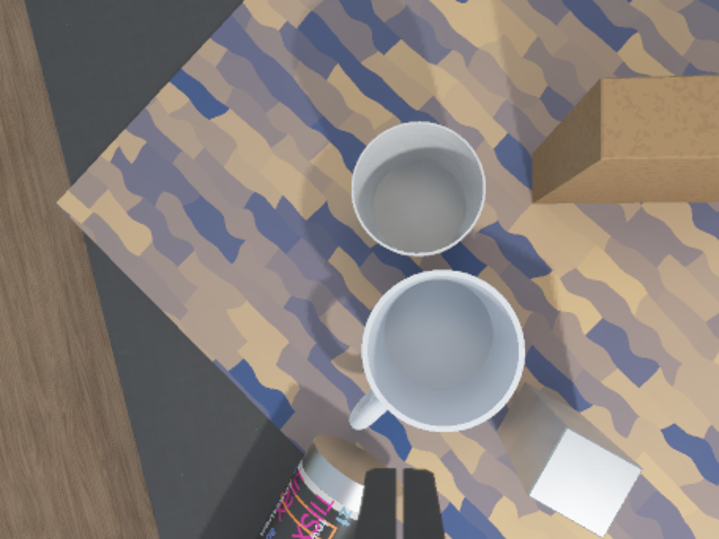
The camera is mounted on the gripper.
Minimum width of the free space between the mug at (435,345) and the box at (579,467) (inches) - 0.9 inches
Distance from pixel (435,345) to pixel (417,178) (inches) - 4.3 inches
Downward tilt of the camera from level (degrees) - 84 deg
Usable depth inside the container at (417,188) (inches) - 3.6 inches
